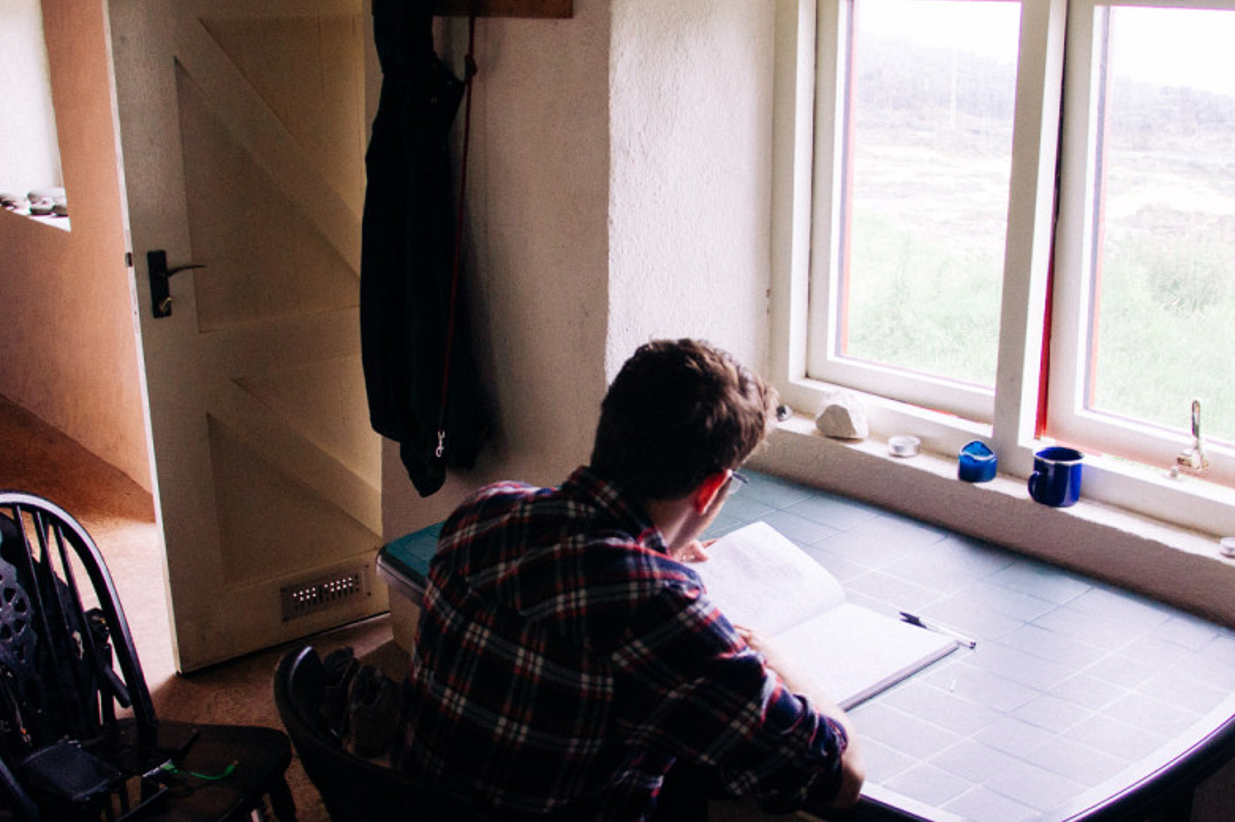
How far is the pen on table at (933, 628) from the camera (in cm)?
219.1
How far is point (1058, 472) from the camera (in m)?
2.441
